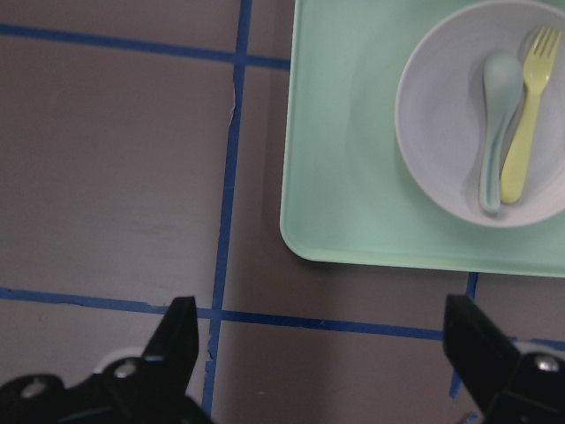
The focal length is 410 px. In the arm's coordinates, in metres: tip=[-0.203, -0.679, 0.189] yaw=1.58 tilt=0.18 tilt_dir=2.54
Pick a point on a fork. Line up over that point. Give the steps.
Fork: pixel (538, 65)
Going straight down, the gripper lands at: (283, 240)
Error right in the picture ≈ 0.230 m
Error up in the picture ≈ 0.154 m
Picture right, in the arm's axes = (cos(yaw), sin(yaw)) = (cos(1.58), sin(1.58)) = (-0.009, 1.000)
Picture up, in the arm's axes = (-sin(yaw), cos(yaw)) = (-1.000, -0.009)
Move = error right * picture right + error up * picture up = 0.230 * (-0.009, 1.000) + 0.154 * (-1.000, -0.009) = (-0.156, 0.229) m
New position = tip + move = (-0.203, -0.679) + (-0.156, 0.229) = (-0.359, -0.450) m
Length of the move = sqrt((-0.156)^2 + 0.229^2) = 0.277 m
Already lined up (within 0.02 m)? 0.277 >= 0.02, so no
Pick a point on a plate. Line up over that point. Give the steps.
Plate: pixel (440, 117)
Going straight down, the gripper lands at: (283, 240)
Error right in the picture ≈ 0.143 m
Error up in the picture ≈ 0.110 m
Picture right, in the arm's axes = (cos(yaw), sin(yaw)) = (cos(1.58), sin(1.58)) = (-0.009, 1.000)
Picture up, in the arm's axes = (-sin(yaw), cos(yaw)) = (-1.000, -0.009)
Move = error right * picture right + error up * picture up = 0.143 * (-0.009, 1.000) + 0.110 * (-1.000, -0.009) = (-0.111, 0.142) m
New position = tip + move = (-0.203, -0.679) + (-0.111, 0.142) = (-0.314, -0.537) m
Length of the move = sqrt((-0.111)^2 + 0.142^2) = 0.180 m
Already lined up (within 0.02 m)? 0.180 >= 0.02, so no
